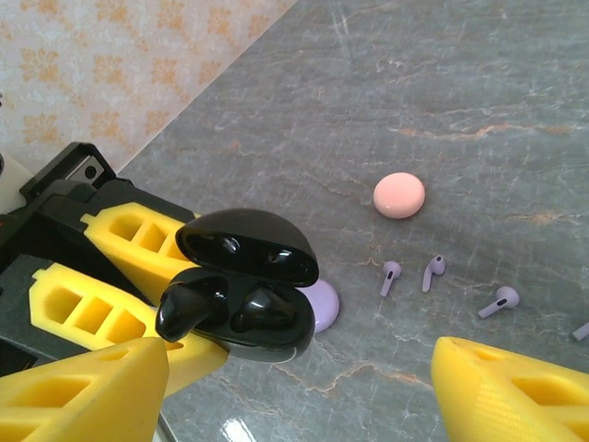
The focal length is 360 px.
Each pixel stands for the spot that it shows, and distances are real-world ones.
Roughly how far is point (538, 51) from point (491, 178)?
0.180m

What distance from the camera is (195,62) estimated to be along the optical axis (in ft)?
2.235

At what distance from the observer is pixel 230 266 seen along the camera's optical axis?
119 millimetres

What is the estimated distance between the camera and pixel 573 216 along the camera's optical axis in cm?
29.7

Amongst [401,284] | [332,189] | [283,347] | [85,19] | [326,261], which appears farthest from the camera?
[85,19]

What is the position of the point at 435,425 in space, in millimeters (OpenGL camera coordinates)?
(100, -151, -259)

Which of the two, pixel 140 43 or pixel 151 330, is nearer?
pixel 151 330

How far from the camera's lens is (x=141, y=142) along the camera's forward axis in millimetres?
683

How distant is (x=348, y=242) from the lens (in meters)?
0.365

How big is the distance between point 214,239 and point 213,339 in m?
0.031

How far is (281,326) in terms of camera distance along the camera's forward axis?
0.349ft

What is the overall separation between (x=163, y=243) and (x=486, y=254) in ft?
0.906

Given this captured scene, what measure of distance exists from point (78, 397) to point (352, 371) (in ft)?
0.885

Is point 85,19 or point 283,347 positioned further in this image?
point 85,19

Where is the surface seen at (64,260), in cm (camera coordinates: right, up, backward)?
(-9.3, -1.7, -14.2)

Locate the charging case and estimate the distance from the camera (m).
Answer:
(268,343), 0.105 m

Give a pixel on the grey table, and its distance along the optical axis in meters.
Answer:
[479,83], 0.407 meters

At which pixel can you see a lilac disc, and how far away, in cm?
(322, 305), 32.0 cm

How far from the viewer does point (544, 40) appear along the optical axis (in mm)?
404

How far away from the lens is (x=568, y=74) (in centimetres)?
37.0

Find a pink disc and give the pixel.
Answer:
(400,195)
